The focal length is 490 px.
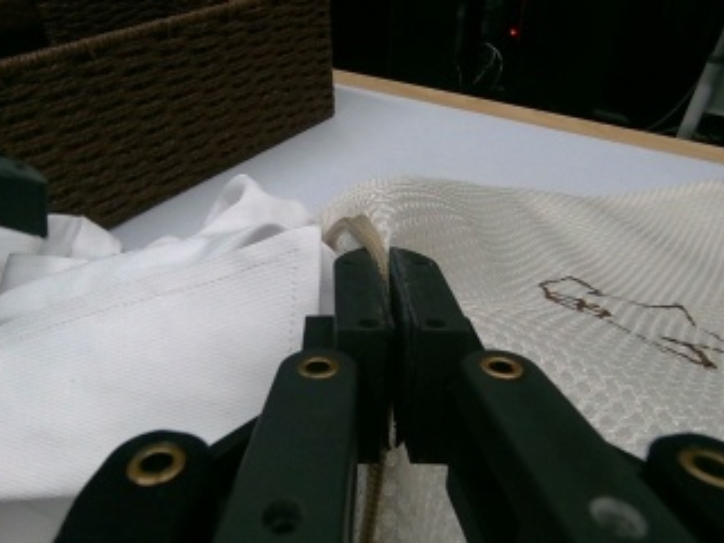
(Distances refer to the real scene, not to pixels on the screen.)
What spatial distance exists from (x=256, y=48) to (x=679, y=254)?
31.7cm

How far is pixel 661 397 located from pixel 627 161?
0.243m

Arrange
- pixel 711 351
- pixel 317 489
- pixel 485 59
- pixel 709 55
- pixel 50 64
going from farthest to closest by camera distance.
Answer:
pixel 485 59, pixel 709 55, pixel 50 64, pixel 711 351, pixel 317 489

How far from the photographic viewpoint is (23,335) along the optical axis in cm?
15.4

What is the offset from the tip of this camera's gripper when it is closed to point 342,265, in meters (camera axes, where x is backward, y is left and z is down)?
(0.001, 0.008, -0.008)

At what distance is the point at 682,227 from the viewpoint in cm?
29.6

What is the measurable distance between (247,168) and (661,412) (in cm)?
32.7

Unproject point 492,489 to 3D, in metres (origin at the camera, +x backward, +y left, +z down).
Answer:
(-0.065, -0.017, 0.029)

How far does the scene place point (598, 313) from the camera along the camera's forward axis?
0.777ft

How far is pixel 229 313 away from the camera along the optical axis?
153 millimetres

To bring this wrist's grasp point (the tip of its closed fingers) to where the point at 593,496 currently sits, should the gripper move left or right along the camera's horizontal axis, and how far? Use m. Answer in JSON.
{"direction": "right", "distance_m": 0.020}

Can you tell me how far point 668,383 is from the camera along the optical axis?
0.203 metres

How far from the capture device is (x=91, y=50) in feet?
0.936

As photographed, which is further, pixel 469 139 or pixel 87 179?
pixel 469 139

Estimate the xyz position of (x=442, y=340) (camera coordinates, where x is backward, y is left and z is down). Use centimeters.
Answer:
(-7.8, -1.2, 1.1)

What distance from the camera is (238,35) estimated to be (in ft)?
1.168

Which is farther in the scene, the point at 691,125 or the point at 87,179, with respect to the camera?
the point at 691,125

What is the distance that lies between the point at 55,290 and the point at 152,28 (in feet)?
0.713

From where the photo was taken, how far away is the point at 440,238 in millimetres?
196

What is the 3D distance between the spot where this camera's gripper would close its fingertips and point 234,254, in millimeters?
71

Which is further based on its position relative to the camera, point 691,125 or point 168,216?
point 691,125

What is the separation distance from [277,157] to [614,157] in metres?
0.268

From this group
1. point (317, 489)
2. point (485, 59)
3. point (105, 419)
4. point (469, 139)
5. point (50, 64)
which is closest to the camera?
point (317, 489)

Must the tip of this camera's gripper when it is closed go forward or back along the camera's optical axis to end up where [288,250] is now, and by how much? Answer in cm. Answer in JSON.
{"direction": "forward", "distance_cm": 4.8}

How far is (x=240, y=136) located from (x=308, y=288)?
0.934 ft

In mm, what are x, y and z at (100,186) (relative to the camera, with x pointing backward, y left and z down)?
(-321, 176, -57)

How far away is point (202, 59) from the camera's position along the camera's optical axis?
34.1cm
